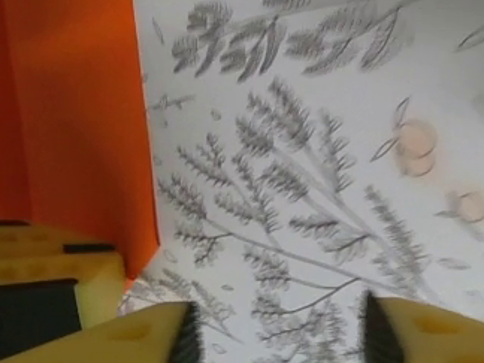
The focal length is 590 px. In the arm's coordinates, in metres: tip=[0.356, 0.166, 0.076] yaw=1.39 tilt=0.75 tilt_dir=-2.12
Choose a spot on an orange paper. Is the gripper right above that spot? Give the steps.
Orange paper: at (24, 76)
Where the gripper would land: (451, 211)
Error right in the picture ~ -0.199 m
Error up in the picture ~ 0.017 m
Picture right, in the arm's axes = (cos(yaw), sin(yaw)) = (cos(1.39), sin(1.39)) = (0.180, 0.984)
Picture up, in the arm's axes = (-sin(yaw), cos(yaw)) = (-0.984, 0.180)
Move = error right * picture right + error up * picture up = -0.199 * (0.180, 0.984) + 0.017 * (-0.984, 0.180) = (-0.053, -0.193) m
Target = tip + move = (0.356, 0.166) + (-0.053, -0.193) = (0.303, -0.027) m
Length of the move = sqrt((-0.053)**2 + (-0.193)**2) = 0.200 m
Lined up (within 0.02 m)? 0.200 >= 0.02, so no
